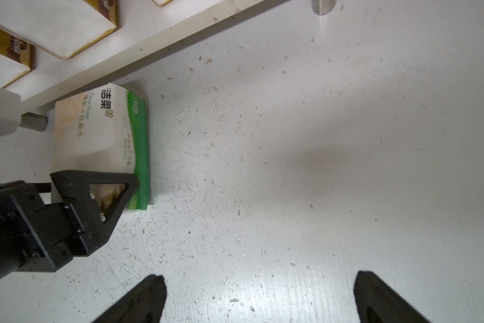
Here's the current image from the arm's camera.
From where the picture was taken, the white tissue pack is about 8.5 inches away.
Depth aside, aligning with the white tissue pack needs a move of 6.8 inches to the left and 0.9 inches up.
